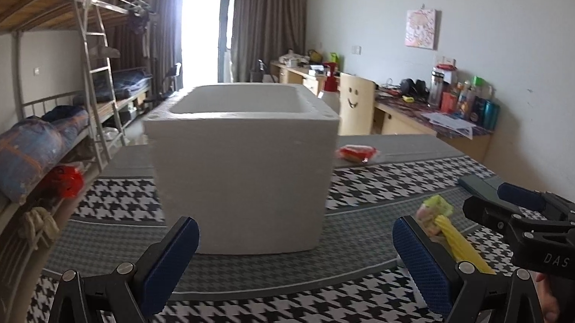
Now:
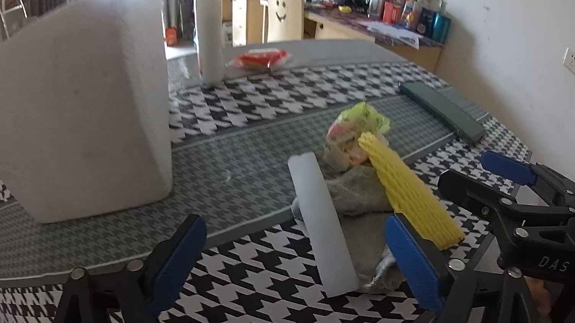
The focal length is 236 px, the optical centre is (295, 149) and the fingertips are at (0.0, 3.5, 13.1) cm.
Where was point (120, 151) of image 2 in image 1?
[304, 215]
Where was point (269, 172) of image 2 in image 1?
[379, 238]
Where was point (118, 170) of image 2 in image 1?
[295, 226]
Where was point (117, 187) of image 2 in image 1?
[285, 237]
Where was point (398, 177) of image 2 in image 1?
[460, 242]
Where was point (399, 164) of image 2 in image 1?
[459, 235]
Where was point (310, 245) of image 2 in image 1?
[407, 281]
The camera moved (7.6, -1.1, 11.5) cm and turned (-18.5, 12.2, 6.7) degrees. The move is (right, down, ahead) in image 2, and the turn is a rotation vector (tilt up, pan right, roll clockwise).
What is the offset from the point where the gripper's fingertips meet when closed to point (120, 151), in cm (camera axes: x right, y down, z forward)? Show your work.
Same point in image 1: (304, 215)
Lens distortion: too large to triangulate
Estimated depth ≈ 12.3 cm
Right of the camera ≈ -11.4 cm
Down from the camera ≈ 0.1 cm
From the fingertips = (right, down, depth) − fingertips = (-11.4, 0.1, 12.3) − (0.0, 3.5, 13.1) = (-11.4, -3.4, -0.8) cm
Between the fingers? no
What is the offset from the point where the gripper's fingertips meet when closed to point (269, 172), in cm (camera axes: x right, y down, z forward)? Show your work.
Same point in image 1: (379, 238)
Lens distortion: too large to triangulate
Estimated depth ≈ 20.6 cm
Right of the camera = (x − centre x) × depth / focal length = (269 − 295) × 20.6 / 236 = -2.3 cm
Down from the camera = (y − centre y) × depth / focal length = (172 − 149) × 20.6 / 236 = 2.0 cm
From the fingertips = (right, down, depth) − fingertips = (-2.3, 2.0, 20.6) − (0.0, 3.5, 13.1) = (-2.3, -1.5, 7.5) cm
Between the fingers? no
